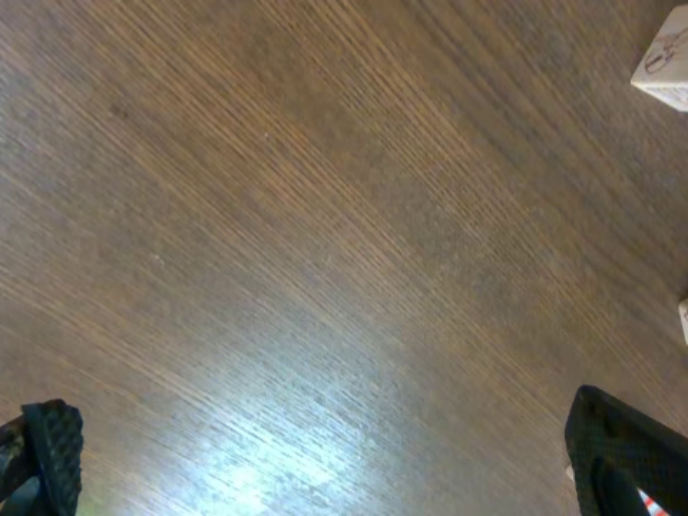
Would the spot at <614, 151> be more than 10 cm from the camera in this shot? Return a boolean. true
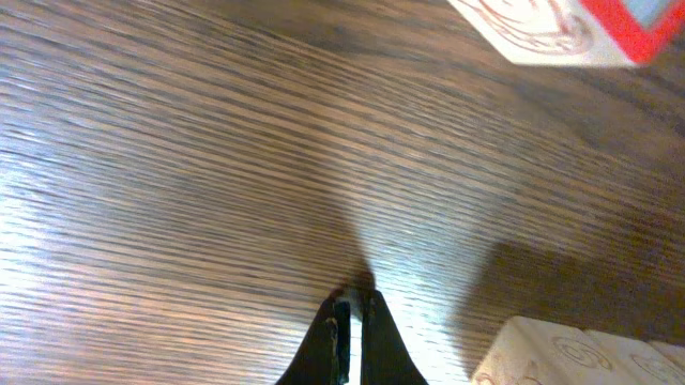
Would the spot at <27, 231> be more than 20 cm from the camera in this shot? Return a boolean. false
